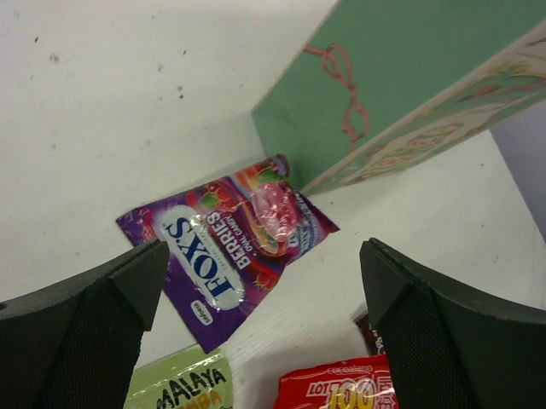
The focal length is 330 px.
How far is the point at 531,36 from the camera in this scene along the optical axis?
151 millimetres

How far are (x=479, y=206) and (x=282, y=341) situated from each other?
40.6 centimetres

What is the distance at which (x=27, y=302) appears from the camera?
0.263 ft

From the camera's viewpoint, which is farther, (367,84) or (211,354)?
(211,354)

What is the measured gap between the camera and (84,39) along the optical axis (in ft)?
1.006

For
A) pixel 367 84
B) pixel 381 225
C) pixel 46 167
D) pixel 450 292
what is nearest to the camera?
pixel 450 292

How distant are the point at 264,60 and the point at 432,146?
219mm

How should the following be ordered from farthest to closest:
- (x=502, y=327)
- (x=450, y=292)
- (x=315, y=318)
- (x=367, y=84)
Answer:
1. (x=315, y=318)
2. (x=367, y=84)
3. (x=450, y=292)
4. (x=502, y=327)

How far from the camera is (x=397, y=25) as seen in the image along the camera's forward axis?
21.1cm

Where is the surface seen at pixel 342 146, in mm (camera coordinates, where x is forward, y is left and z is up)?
(271, -52, 50)

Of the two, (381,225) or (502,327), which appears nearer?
(502,327)

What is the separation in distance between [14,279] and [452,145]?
1.440 ft

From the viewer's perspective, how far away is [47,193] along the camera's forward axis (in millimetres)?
262

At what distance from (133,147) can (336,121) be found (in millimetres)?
183

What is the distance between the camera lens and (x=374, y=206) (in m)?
0.422

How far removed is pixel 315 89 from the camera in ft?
0.936

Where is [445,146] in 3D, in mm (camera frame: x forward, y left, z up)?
(374, -189, 69)

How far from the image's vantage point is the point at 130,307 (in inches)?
4.43

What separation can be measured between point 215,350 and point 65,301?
0.231 m

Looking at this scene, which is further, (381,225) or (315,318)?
(381,225)

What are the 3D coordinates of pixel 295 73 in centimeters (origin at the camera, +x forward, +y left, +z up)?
(29.7, -1.5, 12.0)

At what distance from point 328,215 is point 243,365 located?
182 millimetres

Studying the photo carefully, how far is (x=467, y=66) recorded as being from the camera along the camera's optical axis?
0.176m
